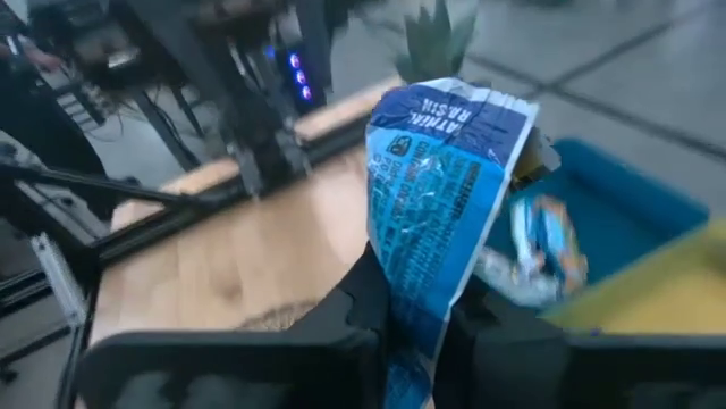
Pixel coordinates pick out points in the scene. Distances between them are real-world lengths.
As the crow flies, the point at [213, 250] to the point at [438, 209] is 60 centimeters.
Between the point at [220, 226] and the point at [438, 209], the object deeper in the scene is the point at [220, 226].
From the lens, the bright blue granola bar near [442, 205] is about 7 centimeters away.
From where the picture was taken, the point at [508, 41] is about 283 centimeters away.
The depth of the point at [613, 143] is 173 centimeters.
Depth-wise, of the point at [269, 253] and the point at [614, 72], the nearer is the point at [269, 253].
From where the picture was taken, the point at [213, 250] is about 60 centimeters away.
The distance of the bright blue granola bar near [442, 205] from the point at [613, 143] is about 206 centimeters.
